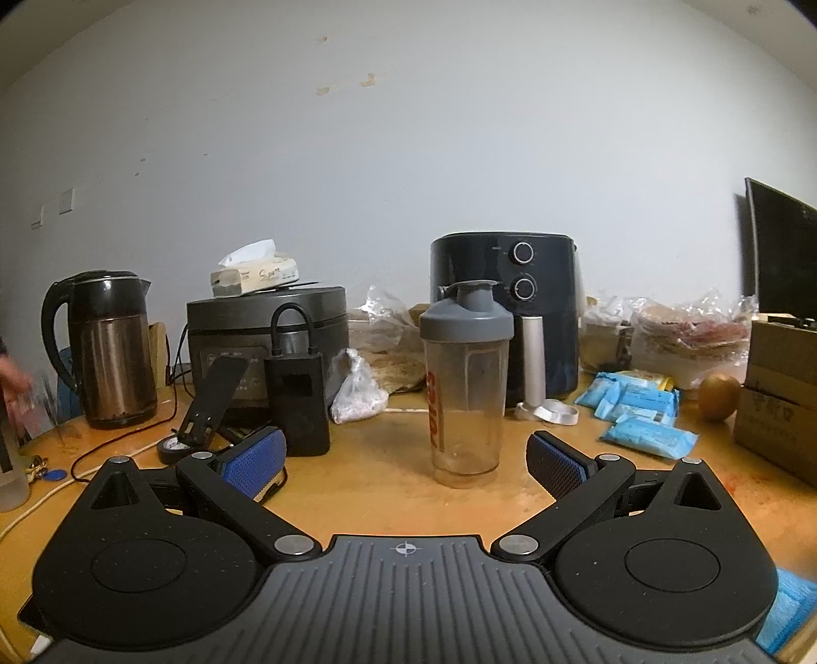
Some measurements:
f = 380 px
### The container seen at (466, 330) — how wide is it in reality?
Probably around 7.9 cm.

